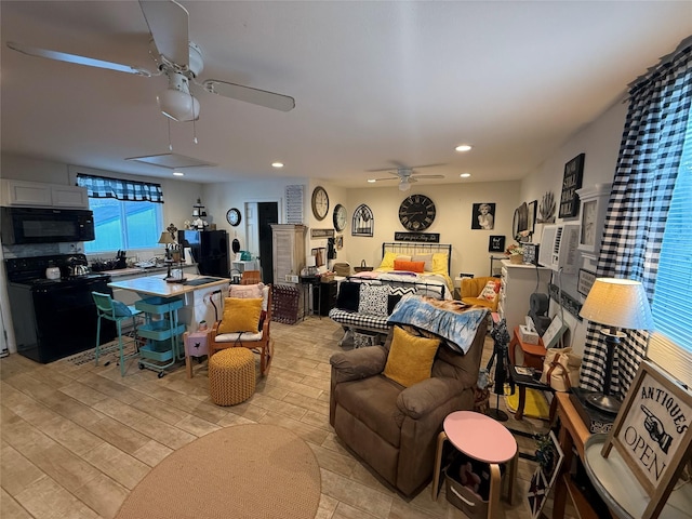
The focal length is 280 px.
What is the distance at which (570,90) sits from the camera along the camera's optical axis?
1.71 meters

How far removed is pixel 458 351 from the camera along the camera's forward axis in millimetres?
2043

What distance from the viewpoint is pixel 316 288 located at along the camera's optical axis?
5.18 meters

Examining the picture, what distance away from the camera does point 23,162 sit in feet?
11.8

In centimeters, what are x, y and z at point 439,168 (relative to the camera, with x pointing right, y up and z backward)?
(138, 135, -420)

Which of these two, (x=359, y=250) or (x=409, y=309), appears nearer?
(x=409, y=309)

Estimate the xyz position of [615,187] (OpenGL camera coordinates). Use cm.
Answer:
(155, 41, -163)

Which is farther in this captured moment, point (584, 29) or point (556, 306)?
point (556, 306)

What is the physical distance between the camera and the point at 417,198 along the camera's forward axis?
242 inches

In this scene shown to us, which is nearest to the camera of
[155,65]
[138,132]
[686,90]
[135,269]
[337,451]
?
[686,90]

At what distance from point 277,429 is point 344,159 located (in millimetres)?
3023

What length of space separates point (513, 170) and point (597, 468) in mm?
4139

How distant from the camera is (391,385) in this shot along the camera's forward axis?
210 centimetres

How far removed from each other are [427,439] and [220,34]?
2356 millimetres

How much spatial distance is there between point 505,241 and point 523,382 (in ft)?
13.7

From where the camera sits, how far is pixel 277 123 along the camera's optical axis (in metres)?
2.34

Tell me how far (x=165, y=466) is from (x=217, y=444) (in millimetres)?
332

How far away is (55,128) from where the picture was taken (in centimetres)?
250

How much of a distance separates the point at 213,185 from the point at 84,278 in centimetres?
312

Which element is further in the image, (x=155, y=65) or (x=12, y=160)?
(x=12, y=160)

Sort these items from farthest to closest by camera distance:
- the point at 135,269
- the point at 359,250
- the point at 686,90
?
the point at 359,250 > the point at 135,269 > the point at 686,90

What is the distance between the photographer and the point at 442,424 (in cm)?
178

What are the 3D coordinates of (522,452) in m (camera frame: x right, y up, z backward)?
(1.30, -1.42, -2.09)
